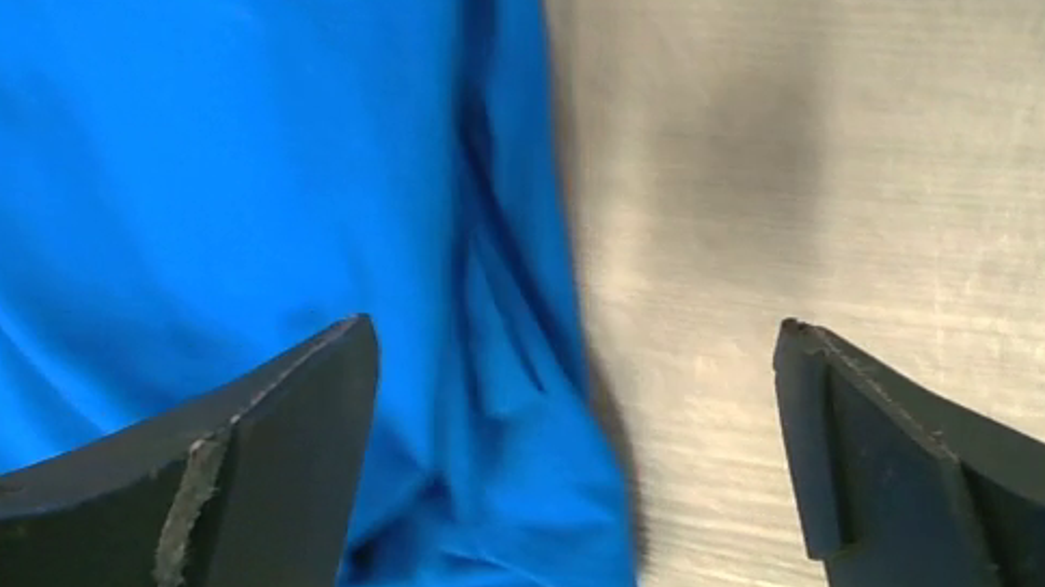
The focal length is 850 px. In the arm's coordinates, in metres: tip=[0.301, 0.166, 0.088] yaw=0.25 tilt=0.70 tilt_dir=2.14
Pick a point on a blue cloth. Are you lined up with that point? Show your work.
Blue cloth: pixel (227, 91)
Going straight down, the gripper lands at: (656, 252)
Gap right in the image ≈ -0.102 m
Gap up in the image ≈ 0.041 m
Image right, in the arm's axes = (cos(yaw), sin(yaw)) = (cos(0.25), sin(0.25)) = (0.969, 0.247)
Image up, in the arm's axes = (-sin(yaw), cos(yaw)) = (-0.247, 0.969)
Move = gap right × image right + gap up × image up = -0.102 × (0.969, 0.247) + 0.041 × (-0.247, 0.969) = (-0.109, 0.015) m
New position = tip + move = (0.301, 0.166) + (-0.109, 0.015) = (0.192, 0.181) m
Distance to move = √((-0.109)² + 0.015²) = 0.110 m
Lined up (within 0.02 m)? 0.110 ≥ 0.02, so no
